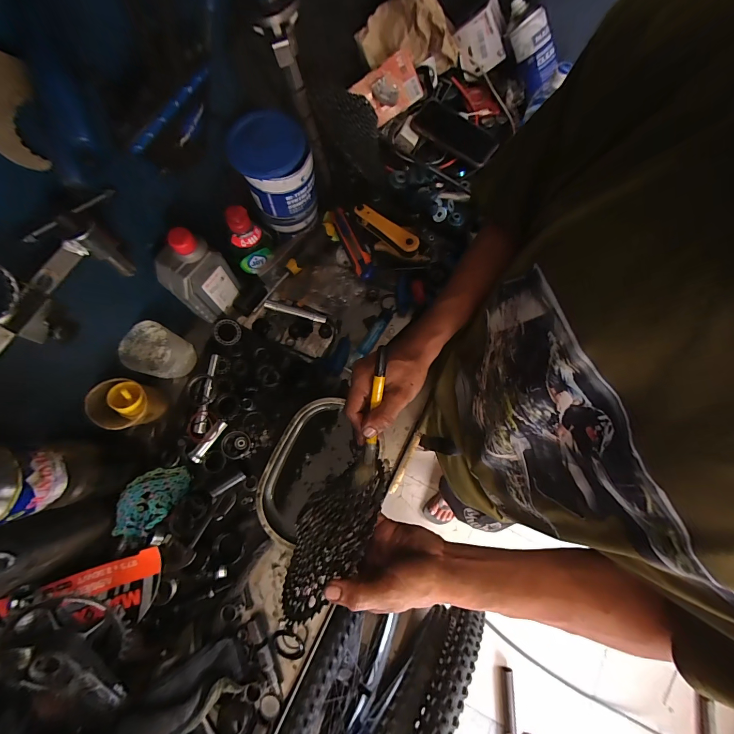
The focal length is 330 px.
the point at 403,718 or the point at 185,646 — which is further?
the point at 403,718

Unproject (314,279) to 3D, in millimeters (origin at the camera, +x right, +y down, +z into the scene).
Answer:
(-93, -155, 576)

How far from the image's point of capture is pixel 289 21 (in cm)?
35.2

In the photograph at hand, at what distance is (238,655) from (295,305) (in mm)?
513

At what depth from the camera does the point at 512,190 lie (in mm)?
328

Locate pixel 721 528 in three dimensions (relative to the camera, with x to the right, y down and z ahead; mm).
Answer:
(176, 80, 162)

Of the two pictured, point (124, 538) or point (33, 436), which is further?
point (124, 538)

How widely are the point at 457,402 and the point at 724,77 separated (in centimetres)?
36.3

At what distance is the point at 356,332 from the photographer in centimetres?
57.5

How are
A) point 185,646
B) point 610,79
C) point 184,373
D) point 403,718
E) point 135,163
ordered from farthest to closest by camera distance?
1. point 403,718
2. point 184,373
3. point 185,646
4. point 135,163
5. point 610,79

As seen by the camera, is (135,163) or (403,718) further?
(403,718)

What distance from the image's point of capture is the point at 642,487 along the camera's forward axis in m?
0.194

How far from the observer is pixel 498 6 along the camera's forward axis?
56.1 centimetres

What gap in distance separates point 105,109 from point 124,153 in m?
0.036

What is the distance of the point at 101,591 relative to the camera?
0.438m

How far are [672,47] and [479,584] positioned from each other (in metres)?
0.401

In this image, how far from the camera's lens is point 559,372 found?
22.7cm

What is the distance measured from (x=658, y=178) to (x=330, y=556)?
390 millimetres

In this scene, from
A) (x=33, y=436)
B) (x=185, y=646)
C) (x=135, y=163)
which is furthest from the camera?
(x=185, y=646)

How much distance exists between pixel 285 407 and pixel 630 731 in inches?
68.26

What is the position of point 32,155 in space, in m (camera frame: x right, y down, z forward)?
(-0.283, -0.179, 0.276)

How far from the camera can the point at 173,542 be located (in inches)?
18.72

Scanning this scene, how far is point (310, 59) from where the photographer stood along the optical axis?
484 mm
